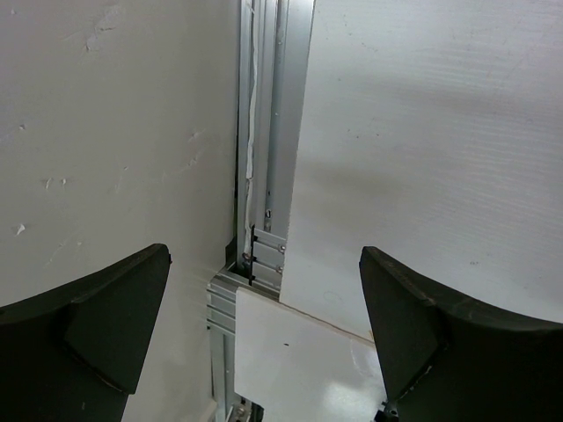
the spot at pixel (x=445, y=276) depth from viewpoint	27.8 centimeters
Euclidean distance the spot at pixel (x=408, y=396) to the spot at pixel (x=332, y=200)	20.9 centimeters
the spot at pixel (x=36, y=298) range from camera	8.9 centimeters
far object the spot at pixel (x=332, y=200) vs the spot at pixel (x=408, y=396)	the spot at pixel (x=332, y=200)
the spot at pixel (x=445, y=276) → the spot at pixel (x=395, y=48) length	17.8 centimeters
